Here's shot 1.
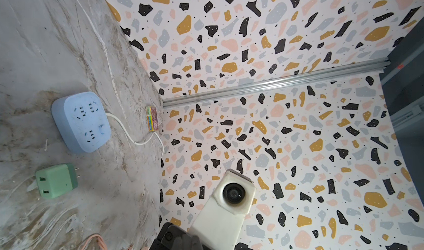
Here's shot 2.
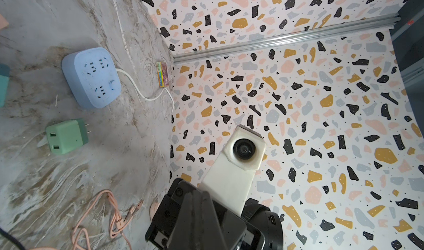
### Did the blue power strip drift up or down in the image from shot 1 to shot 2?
up

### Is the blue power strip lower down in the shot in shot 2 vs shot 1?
no

